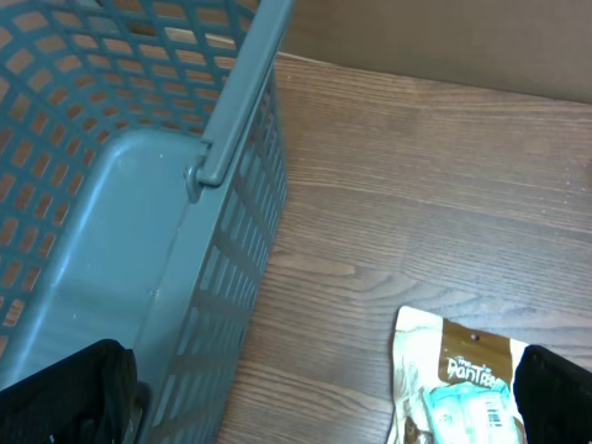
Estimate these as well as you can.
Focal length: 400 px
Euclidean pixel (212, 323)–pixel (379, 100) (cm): 36
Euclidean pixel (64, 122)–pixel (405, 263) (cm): 38
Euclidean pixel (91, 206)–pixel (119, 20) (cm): 23
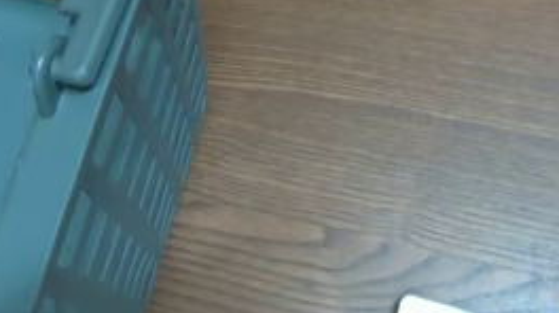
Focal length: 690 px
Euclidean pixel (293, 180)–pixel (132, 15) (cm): 27
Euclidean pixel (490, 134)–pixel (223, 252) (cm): 19
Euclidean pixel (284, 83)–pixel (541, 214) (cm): 18
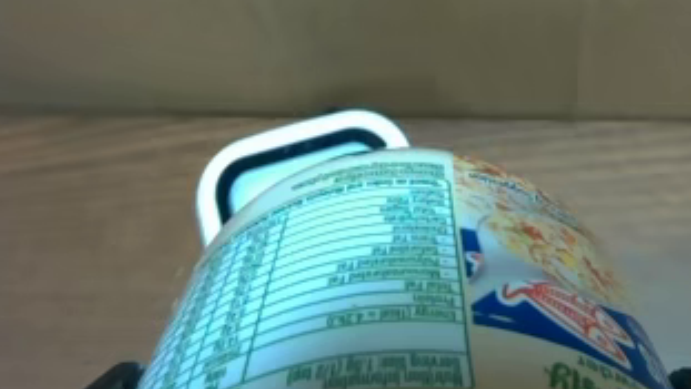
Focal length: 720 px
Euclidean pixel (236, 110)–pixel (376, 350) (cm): 36
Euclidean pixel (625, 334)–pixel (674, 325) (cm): 27
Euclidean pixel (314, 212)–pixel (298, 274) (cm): 1
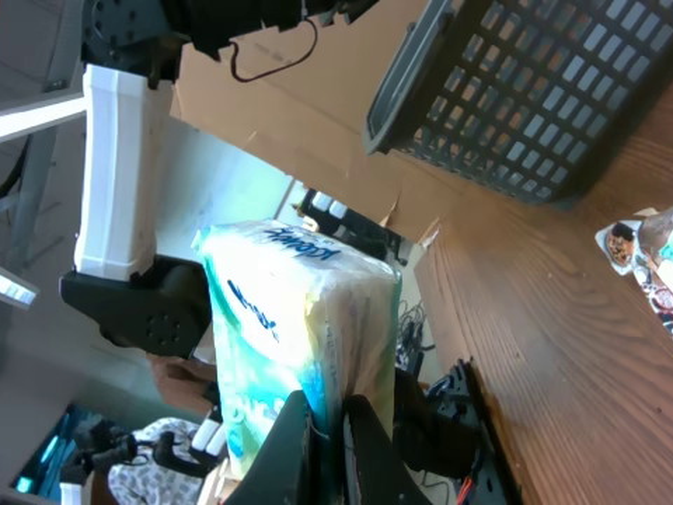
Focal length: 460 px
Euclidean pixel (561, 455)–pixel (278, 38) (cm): 78
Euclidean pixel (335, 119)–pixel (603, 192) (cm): 51
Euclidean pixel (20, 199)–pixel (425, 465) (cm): 422
